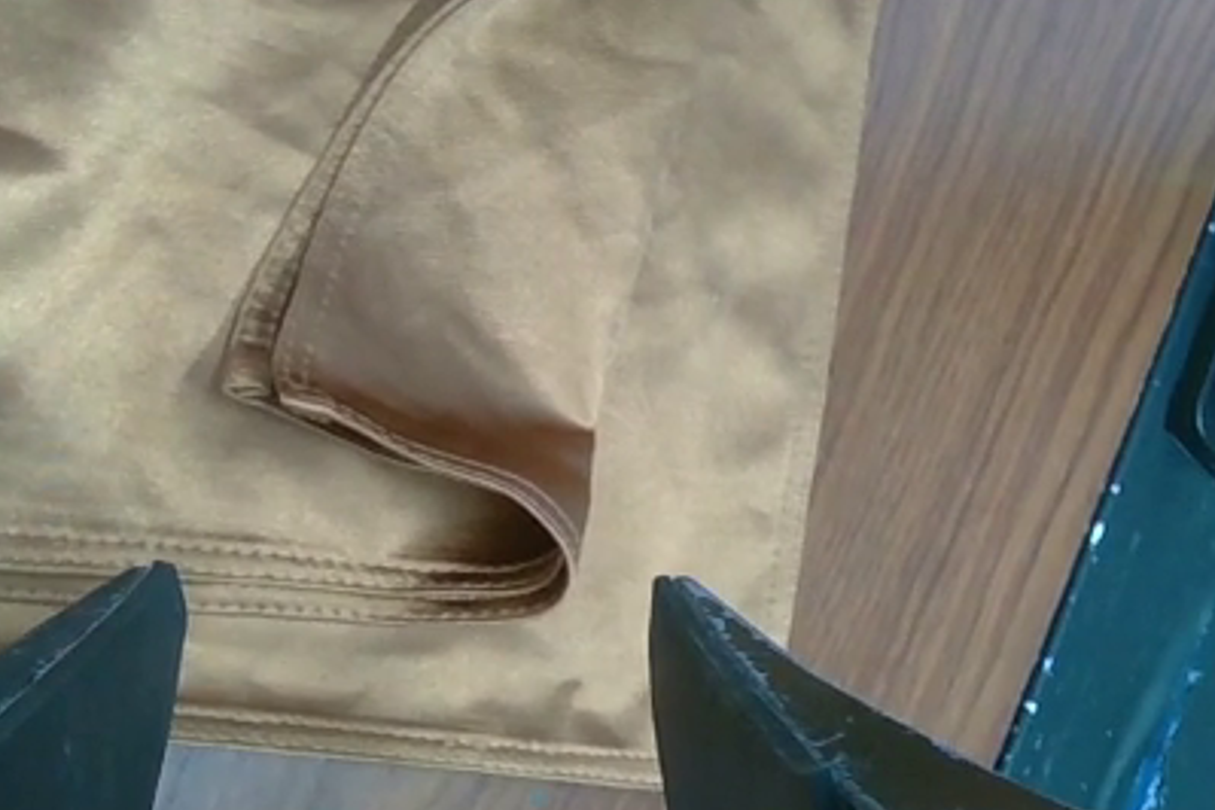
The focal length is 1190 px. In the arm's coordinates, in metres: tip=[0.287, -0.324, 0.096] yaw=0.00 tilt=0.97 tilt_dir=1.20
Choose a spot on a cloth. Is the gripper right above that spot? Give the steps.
Cloth: pixel (257, 132)
Going straight down, the gripper lands at: (226, 547)
Error right in the image ≈ 0.005 m
Error up in the image ≈ 0.077 m
Image right, in the arm's axes = (cos(yaw), sin(yaw)) = (cos(0.00), sin(0.00)) = (1.000, 0.000)
Image up, in the arm's axes = (-sin(yaw), cos(yaw)) = (0.000, 1.000)
Move = error right × image right + error up × image up = 0.005 × (1.000, 0.000) + 0.077 × (0.000, 1.000) = (0.005, 0.077) m
Goal = tip + move = (0.287, -0.324) + (0.005, 0.077) = (0.292, -0.247) m
Distance to move = √(0.005² + 0.077²) = 0.077 m
Lined up (within 0.02 m)? 0.077 ≥ 0.02, so no
